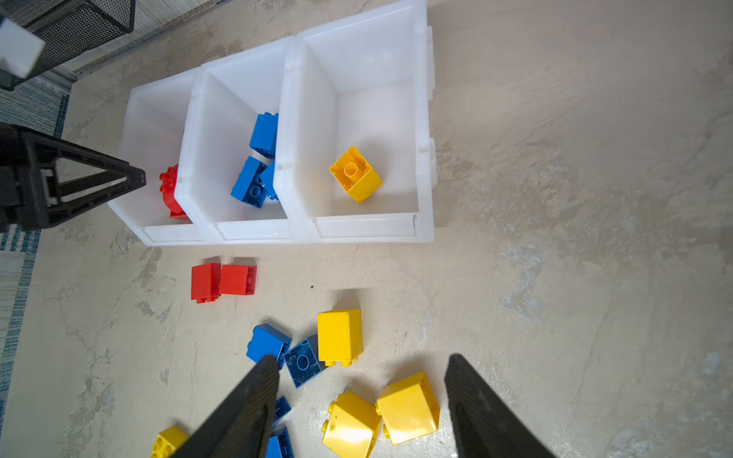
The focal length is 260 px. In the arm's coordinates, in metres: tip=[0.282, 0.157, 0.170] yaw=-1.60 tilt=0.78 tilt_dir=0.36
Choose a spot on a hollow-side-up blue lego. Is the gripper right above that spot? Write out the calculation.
Hollow-side-up blue lego: at (301, 358)
Spot straight below the gripper: (419, 324)
Offset right in the picture ≈ -0.112 m
Offset up in the picture ≈ -0.031 m
Picture right, in the arm's axes = (cos(yaw), sin(yaw)) = (cos(-1.60), sin(-1.60)) = (-0.029, -1.000)
Picture up, in the arm's axes = (-sin(yaw), cos(yaw)) = (1.000, -0.029)
Move = offset right × picture right + offset up × picture up = -0.112 × (-0.029, -1.000) + (-0.031) × (1.000, -0.029) = (-0.028, 0.113) m
New position = tip + move = (0.282, 0.157) + (-0.028, 0.113) = (0.254, 0.270) m
Length of the move = √((-0.028)² + 0.113²) = 0.116 m
Lined up (within 0.02 m)? 0.116 ≥ 0.02, so no
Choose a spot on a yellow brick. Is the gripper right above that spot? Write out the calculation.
Yellow brick: at (339, 323)
Spot straight below the gripper: (419, 324)
Offset right in the picture ≈ -0.066 m
Offset up in the picture ≈ 0.002 m
Picture right, in the arm's axes = (cos(yaw), sin(yaw)) = (cos(-1.60), sin(-1.60)) = (-0.029, -1.000)
Picture up, in the arm's axes = (-sin(yaw), cos(yaw)) = (1.000, -0.029)
Move = offset right × picture right + offset up × picture up = -0.066 × (-0.029, -1.000) + 0.002 × (1.000, -0.029) = (0.004, 0.066) m
New position = tip + move = (0.282, 0.157) + (0.004, 0.066) = (0.286, 0.223) m
Length of the move = √(0.004² + 0.066²) = 0.066 m
Lined up (within 0.02 m)? 0.066 ≥ 0.02, so no
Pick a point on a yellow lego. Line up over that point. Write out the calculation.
Yellow lego: at (352, 170)
Spot straight below the gripper: (419, 324)
Offset right in the picture ≈ -0.050 m
Offset up in the picture ≈ 0.133 m
Picture right, in the arm's axes = (cos(yaw), sin(yaw)) = (cos(-1.60), sin(-1.60)) = (-0.029, -1.000)
Picture up, in the arm's axes = (-sin(yaw), cos(yaw)) = (1.000, -0.029)
Move = offset right × picture right + offset up × picture up = -0.050 × (-0.029, -1.000) + 0.133 × (1.000, -0.029) = (0.134, 0.046) m
New position = tip + move = (0.282, 0.157) + (0.134, 0.046) = (0.416, 0.203) m
Length of the move = √(0.134² + 0.046²) = 0.142 m
Lined up before moving (within 0.02 m)? 0.142 ≥ 0.02, so no
